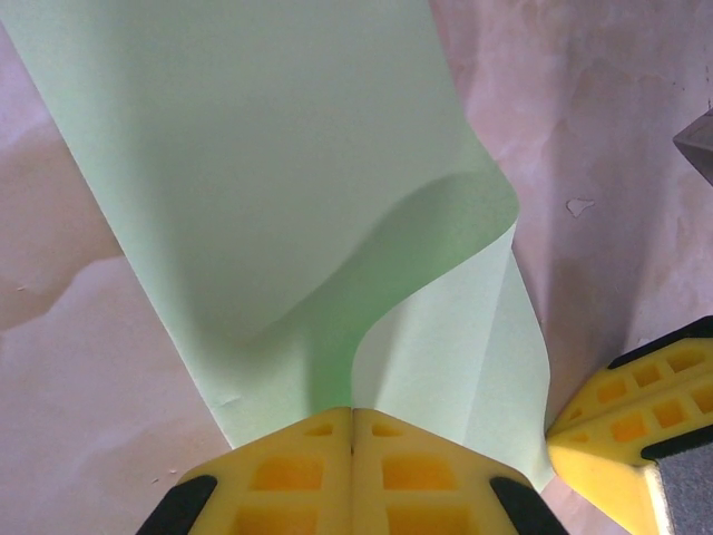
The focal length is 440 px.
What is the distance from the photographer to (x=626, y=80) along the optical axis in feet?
0.56

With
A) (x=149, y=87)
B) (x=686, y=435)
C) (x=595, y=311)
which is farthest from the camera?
(x=595, y=311)

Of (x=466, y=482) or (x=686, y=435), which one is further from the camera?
(x=686, y=435)

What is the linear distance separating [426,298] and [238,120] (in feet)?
0.22

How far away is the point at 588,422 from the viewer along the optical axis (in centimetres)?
14.1

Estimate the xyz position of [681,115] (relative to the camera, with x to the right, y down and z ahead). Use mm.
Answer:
(147, -69, 192)

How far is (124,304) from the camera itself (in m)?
0.09

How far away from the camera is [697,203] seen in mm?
202

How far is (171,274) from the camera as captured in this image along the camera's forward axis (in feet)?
0.29

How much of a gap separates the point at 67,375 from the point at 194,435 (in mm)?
28

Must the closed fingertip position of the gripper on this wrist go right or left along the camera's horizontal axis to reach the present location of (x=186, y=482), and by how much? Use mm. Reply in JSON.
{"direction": "left", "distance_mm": 24}

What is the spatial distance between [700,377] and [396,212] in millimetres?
101

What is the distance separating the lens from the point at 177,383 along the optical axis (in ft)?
0.30

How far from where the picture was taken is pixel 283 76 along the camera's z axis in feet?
0.33

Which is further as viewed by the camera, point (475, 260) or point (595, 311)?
point (595, 311)

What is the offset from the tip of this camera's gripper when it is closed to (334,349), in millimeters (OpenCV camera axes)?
(-4, -15, 14)

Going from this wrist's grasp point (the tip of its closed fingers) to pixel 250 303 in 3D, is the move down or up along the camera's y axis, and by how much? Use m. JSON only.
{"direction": "up", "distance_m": 0.027}

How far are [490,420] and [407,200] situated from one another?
0.243 ft

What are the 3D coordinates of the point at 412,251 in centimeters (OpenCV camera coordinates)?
(1.7, -0.5, 12.0)

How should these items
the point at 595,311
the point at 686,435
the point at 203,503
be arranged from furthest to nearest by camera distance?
the point at 595,311, the point at 686,435, the point at 203,503

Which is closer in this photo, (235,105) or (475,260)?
(235,105)

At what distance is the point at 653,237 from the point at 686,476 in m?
0.11

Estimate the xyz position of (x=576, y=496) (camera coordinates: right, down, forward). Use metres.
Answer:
(0.085, 0.084, 0.162)

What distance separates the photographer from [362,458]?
70 millimetres

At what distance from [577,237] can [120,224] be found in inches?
5.75

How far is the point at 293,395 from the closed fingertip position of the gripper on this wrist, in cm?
1.8

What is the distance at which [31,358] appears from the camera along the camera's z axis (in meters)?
0.08
